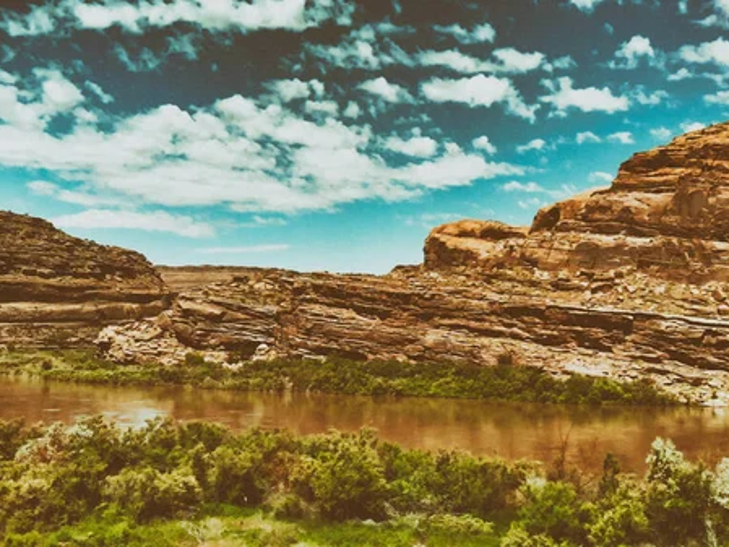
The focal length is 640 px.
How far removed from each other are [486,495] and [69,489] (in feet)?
34.7

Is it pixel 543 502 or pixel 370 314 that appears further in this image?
pixel 370 314

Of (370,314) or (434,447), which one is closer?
(434,447)

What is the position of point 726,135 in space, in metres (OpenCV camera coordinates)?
(34.57, -13.17, 59.05)

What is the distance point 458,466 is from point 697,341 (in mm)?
31839

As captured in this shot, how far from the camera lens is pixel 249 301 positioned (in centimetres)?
5345

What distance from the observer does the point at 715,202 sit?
55032 mm

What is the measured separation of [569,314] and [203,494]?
3325 cm

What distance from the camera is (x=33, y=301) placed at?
236ft

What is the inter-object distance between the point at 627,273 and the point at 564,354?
49.6ft

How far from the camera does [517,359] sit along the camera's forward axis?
44.0 m

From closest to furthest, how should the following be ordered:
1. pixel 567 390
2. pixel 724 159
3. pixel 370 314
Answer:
pixel 567 390 < pixel 370 314 < pixel 724 159

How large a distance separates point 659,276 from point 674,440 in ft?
99.6

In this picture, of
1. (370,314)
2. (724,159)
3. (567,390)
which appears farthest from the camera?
(724,159)

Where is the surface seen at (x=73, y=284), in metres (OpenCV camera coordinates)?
(-33.43, 1.32, 75.09)

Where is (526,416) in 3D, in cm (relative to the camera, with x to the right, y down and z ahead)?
(859, 755, 3320)

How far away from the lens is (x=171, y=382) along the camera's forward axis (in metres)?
44.3

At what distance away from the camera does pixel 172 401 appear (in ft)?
121

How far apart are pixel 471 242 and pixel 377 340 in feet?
103

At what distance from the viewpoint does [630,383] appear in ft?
130

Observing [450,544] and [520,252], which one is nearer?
[450,544]

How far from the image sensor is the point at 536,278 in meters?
53.7

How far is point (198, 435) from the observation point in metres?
21.1
